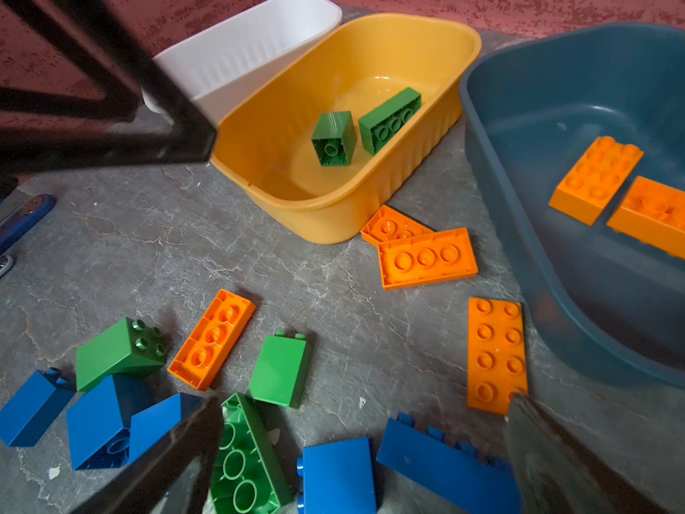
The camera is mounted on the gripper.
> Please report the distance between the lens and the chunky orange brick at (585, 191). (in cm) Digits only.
20.4
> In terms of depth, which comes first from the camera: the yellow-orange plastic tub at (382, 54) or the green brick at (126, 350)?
green brick
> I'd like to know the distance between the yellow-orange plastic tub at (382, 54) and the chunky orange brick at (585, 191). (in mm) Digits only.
255
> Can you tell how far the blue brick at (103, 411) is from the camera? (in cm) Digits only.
18.1
